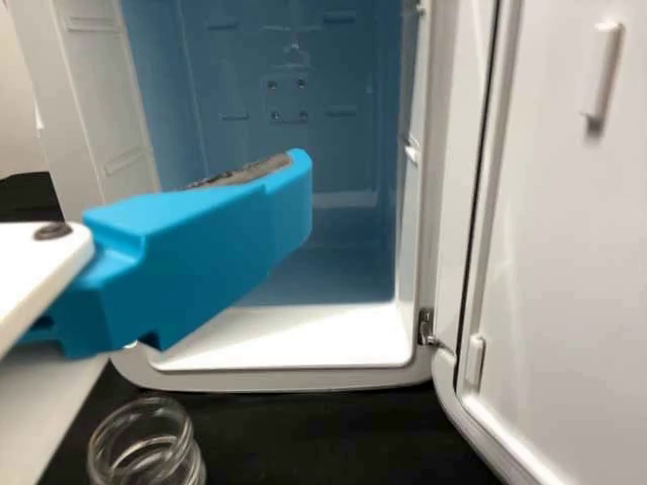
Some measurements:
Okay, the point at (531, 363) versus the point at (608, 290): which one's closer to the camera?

Should be the point at (608, 290).

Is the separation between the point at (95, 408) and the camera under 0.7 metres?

yes

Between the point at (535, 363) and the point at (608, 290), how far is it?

About 0.067 metres apart.

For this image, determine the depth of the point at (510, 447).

Around 0.264 metres.

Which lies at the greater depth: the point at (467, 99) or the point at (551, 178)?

It's the point at (467, 99).

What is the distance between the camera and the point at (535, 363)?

It's roughly 0.236 metres from the lens.

